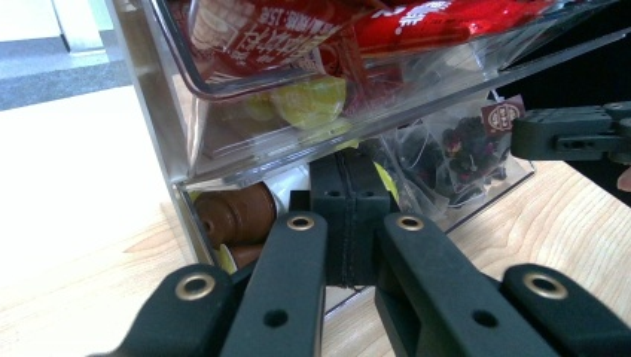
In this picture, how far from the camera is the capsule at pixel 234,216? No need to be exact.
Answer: 18 centimetres
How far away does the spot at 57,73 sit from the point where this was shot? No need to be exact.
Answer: 137 centimetres
